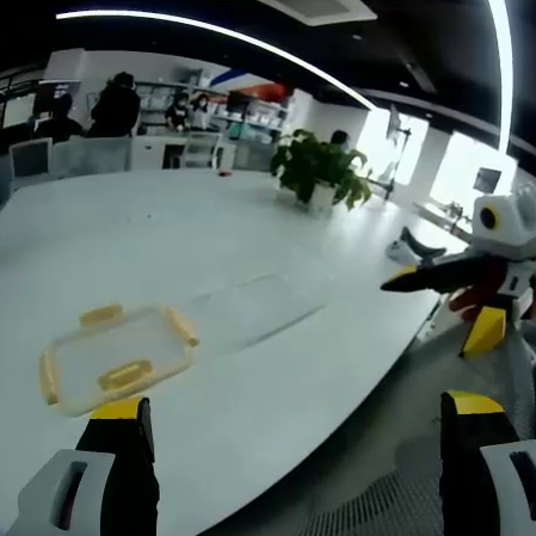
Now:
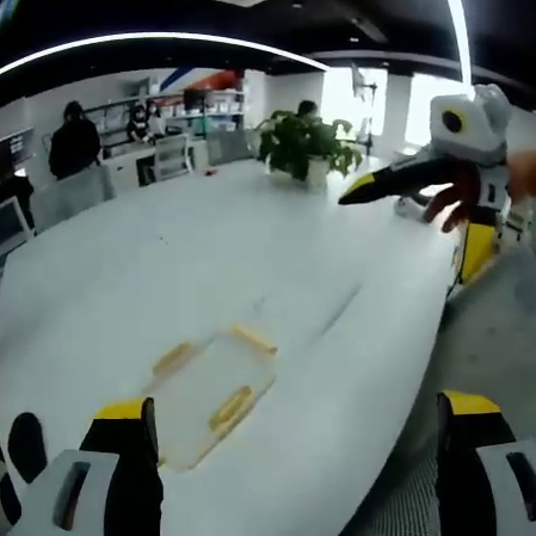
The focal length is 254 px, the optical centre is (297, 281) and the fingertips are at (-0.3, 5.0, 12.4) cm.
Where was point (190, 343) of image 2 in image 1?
[123, 309]
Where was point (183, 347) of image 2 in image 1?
[115, 310]
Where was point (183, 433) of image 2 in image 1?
[79, 384]
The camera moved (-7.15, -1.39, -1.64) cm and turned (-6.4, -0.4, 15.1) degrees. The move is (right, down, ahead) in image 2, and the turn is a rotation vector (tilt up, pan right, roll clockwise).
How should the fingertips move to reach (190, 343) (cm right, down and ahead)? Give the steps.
In image 1: (123, 309)
Lens distortion: too large to triangulate
Estimated depth ~ 27.8 cm
Right of the camera ~ -12.8 cm
Down from the camera ~ 7.4 cm
Offset = (right, down, depth) - fingertips = (-12.8, 7.4, 27.8) - (-0.3, 5.0, 12.4) = (-12.5, 2.4, 15.4) cm
Between the fingers? no
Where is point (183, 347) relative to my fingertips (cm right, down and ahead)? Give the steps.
In image 1: (115, 310)
Lens distortion: too large to triangulate
Estimated depth ~ 26.8 cm
Right of the camera ~ -13.3 cm
Down from the camera ~ 7.8 cm
Offset = (right, down, depth) - fingertips = (-13.3, 7.8, 26.8) - (-0.3, 5.0, 12.4) = (-13.0, 2.8, 14.4) cm
Between the fingers? no
